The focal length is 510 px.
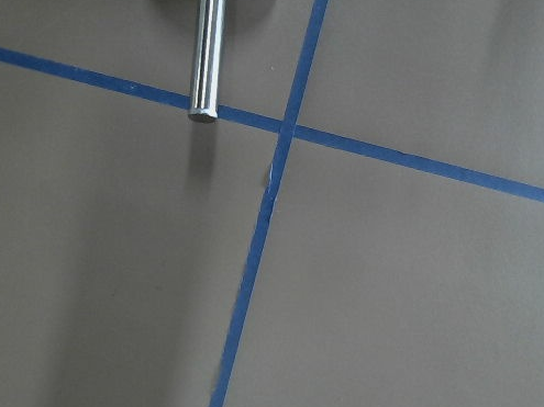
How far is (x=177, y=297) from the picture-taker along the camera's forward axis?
0.374 meters

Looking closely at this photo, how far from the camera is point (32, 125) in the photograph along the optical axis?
14.91 inches

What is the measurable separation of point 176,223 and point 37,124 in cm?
12.3

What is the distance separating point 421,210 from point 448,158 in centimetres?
4.4

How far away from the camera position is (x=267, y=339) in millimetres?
373

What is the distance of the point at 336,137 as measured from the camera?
38.0 cm

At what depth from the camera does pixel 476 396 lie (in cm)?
37.1

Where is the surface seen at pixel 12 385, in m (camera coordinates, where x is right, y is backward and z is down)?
(-0.187, -0.370, 0.132)

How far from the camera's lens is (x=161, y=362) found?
0.371 metres

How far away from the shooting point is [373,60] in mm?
383

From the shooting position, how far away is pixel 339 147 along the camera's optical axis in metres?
0.379

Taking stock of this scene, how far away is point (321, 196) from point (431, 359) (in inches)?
5.78

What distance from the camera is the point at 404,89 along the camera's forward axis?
38.2 cm

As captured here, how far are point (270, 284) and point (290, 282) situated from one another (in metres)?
0.015

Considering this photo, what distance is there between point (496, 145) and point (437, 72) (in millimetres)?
70

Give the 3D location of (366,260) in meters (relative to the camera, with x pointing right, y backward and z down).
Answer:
(0.071, -0.376, 0.043)

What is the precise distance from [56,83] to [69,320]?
17.3 centimetres

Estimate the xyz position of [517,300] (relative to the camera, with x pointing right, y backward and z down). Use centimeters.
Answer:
(18.5, -37.5, 7.3)
